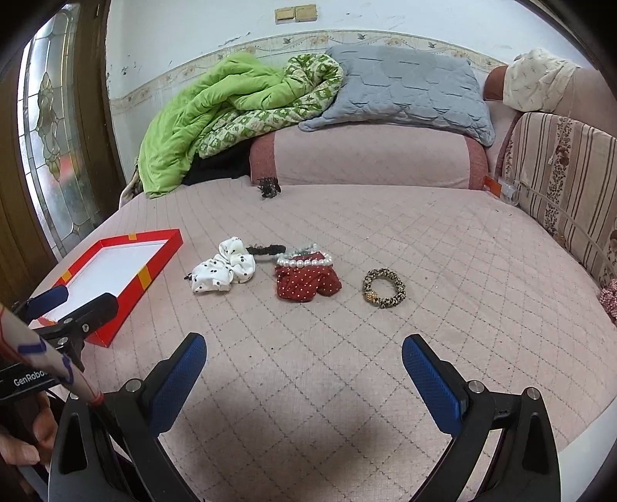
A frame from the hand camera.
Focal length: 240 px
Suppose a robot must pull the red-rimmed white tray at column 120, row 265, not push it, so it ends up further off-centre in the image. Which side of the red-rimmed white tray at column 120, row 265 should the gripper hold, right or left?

left

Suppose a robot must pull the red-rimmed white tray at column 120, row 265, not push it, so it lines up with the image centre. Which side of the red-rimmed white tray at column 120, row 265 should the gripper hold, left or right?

right

